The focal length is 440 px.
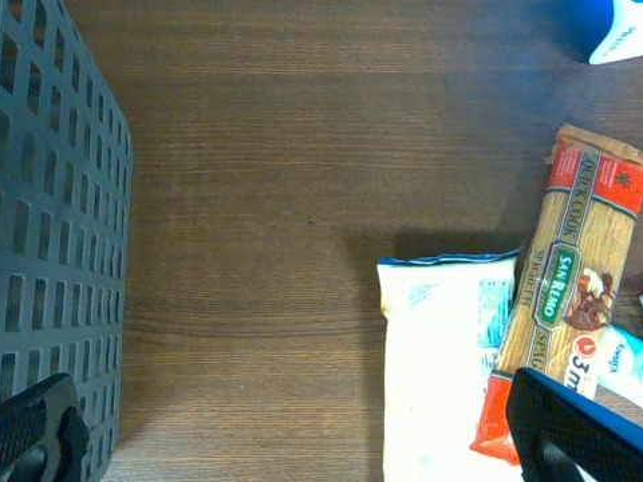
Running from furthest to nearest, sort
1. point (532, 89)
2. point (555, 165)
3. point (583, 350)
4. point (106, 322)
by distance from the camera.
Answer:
point (532, 89) > point (555, 165) > point (583, 350) > point (106, 322)

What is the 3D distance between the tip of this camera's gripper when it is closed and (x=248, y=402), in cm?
33.1

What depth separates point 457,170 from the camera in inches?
17.62

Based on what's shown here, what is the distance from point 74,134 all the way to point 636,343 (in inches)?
18.96

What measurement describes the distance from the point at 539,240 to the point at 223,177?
12.09 inches

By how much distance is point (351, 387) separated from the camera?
1.331 ft

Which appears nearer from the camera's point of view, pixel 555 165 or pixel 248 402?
pixel 248 402

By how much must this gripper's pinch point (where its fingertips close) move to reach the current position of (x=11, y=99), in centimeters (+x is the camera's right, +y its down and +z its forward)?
(-14.1, -10.1, 10.3)

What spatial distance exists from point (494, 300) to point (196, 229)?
0.287 metres

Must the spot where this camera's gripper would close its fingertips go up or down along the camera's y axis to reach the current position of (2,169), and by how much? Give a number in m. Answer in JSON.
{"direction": "up", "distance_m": 0.067}

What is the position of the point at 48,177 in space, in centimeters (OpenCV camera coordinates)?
(-15.7, -3.7, 24.1)

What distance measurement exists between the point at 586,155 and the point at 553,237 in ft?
0.292

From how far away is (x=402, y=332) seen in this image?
38.6cm

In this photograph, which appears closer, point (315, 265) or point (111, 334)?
point (111, 334)

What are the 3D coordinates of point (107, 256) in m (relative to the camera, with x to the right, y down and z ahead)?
(-0.177, 0.013, 0.350)

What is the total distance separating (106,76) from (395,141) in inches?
12.26

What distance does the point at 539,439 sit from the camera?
86 millimetres

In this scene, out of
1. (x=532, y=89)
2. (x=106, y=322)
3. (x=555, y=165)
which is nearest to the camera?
(x=106, y=322)

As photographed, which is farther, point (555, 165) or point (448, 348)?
point (555, 165)

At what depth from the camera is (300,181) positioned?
0.438 m

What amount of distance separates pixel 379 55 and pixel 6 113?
0.369 metres

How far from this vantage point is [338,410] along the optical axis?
40.1cm

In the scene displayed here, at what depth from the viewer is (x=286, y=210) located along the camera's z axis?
1.418 feet

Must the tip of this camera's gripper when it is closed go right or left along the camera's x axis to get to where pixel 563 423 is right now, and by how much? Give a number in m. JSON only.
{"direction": "right", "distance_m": 0.049}

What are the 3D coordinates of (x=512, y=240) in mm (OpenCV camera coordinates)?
(187, -1, 437)

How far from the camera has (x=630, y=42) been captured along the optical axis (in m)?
0.445

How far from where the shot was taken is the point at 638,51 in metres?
0.463
